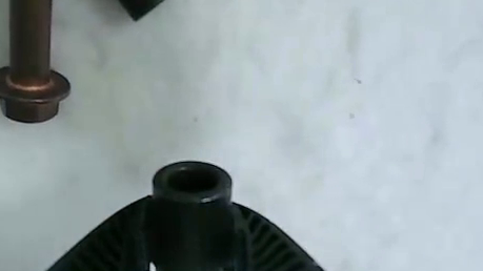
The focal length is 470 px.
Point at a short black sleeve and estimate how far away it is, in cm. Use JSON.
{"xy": [189, 266], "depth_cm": 12.2}
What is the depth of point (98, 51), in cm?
14.0
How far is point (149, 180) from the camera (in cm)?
15.3
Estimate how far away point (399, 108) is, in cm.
15.2
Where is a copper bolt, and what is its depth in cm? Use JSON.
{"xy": [29, 19], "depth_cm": 11.9}
